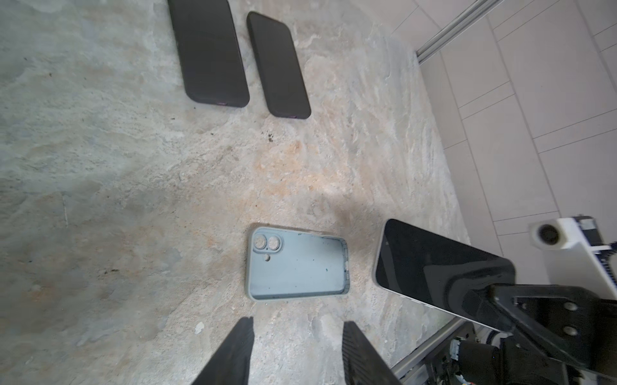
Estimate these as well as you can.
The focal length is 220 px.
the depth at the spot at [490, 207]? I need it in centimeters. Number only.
61
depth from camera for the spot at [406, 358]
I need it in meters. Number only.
0.34
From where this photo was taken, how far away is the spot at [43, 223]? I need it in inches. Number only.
6
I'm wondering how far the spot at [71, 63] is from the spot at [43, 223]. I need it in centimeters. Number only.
13
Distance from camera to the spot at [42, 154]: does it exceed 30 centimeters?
no
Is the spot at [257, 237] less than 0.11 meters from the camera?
no
